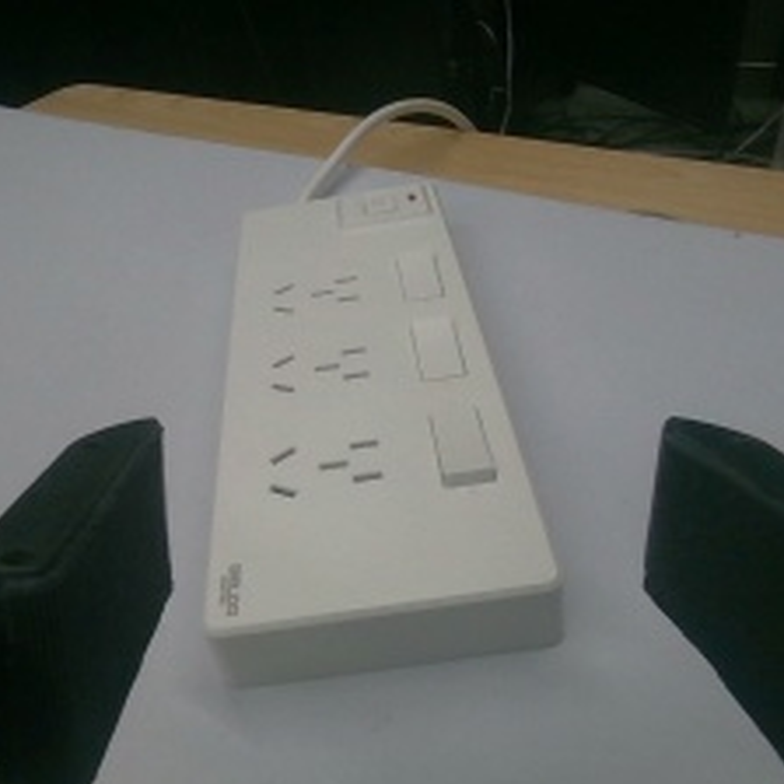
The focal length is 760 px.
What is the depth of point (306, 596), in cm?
18.1
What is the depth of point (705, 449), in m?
0.088
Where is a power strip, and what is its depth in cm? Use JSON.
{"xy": [383, 565], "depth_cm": 18.4}
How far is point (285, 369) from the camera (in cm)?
24.6
